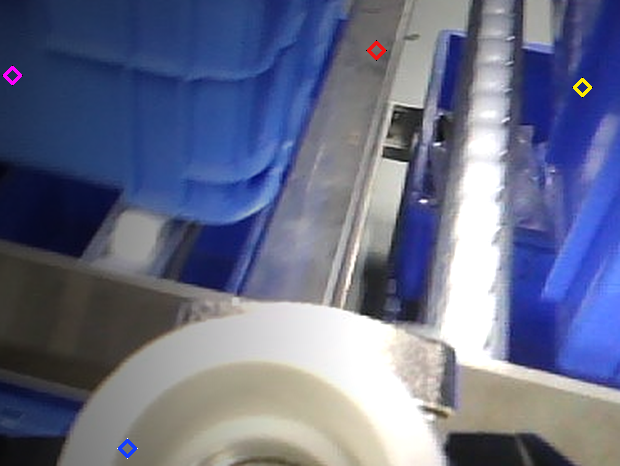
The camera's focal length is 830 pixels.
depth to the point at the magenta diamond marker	38.1 cm
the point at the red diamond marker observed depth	52.5 cm
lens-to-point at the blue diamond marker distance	9.0 cm
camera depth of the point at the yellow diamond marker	43.5 cm
